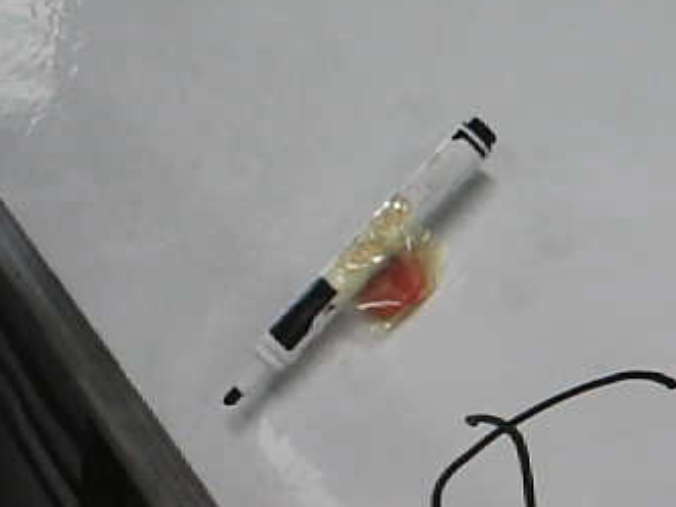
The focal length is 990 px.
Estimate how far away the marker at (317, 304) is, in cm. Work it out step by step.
Physical span: about 14.5 cm
Edge pixels: (225, 402), (485, 127)
Span in pixels = sqrt((485 - 225)^2 + (402 - 127)^2) = 378 px
Depth = focal length * physical span / span in pixels = 990 * 14.5 / 378 = 38.0 cm
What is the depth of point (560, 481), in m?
0.32
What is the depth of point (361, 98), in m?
0.43
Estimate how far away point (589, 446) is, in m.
0.32
